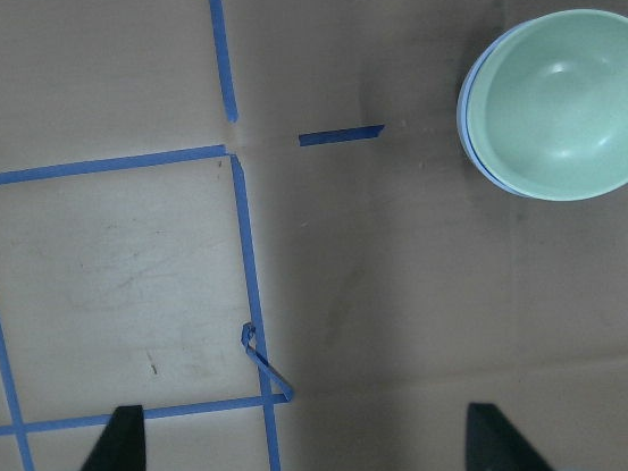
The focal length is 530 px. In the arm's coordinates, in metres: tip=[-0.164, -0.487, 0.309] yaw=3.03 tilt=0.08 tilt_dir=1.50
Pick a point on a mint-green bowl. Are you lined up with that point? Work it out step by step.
Mint-green bowl: at (549, 99)
Going straight down, the gripper lands at: (280, 219)
Error right in the image ≈ 0.224 m
Error up in the image ≈ 0.103 m
Image right, in the arm's axes = (cos(yaw), sin(yaw)) = (cos(3.03), sin(3.03)) = (-0.994, 0.111)
Image up, in the arm's axes = (-sin(yaw), cos(yaw)) = (-0.111, -0.994)
Move = error right × image right + error up × image up = 0.224 × (-0.994, 0.111) + 0.103 × (-0.111, -0.994) = (-0.234, -0.078) m
Goal = tip + move = (-0.164, -0.487) + (-0.234, -0.078) = (-0.398, -0.565) m
Distance to move = √((-0.234)² + (-0.078)²) = 0.247 m
Lined up (within 0.02 m)? 0.247 ≥ 0.02, so no
